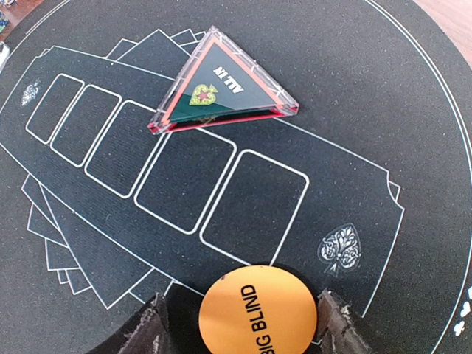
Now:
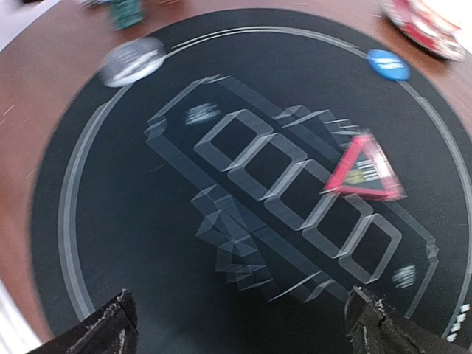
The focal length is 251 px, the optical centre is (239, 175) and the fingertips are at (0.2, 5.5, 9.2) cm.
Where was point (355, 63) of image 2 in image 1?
out of view
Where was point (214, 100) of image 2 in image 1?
[42, 73]
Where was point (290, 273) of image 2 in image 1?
[125, 266]
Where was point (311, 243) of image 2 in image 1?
[149, 213]
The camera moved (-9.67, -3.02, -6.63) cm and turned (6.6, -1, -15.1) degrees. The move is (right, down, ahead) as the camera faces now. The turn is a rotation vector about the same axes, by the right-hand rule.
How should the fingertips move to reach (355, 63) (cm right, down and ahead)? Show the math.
Same point in image 1: out of view, so can't triangulate
Depth by eye: about 24.1 cm
Right of the camera: about 12.9 cm
Down from the camera: about -12.6 cm
From the fingertips = (right, down, depth) - fingertips = (12.9, -12.6, 24.1) - (0.2, 5.5, 9.2) = (12.7, -18.1, 14.9) cm
Between the fingers? no
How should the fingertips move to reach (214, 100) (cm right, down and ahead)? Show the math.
Same point in image 1: (42, 73)
Lens distortion: too large to triangulate
Depth by eye: about 21.4 cm
Right of the camera: about -2.2 cm
Down from the camera: about -6.6 cm
From the fingertips = (right, down, depth) - fingertips = (-2.2, -6.6, 21.4) - (0.2, 5.5, 9.2) = (-2.4, -12.1, 12.2) cm
Between the fingers? no
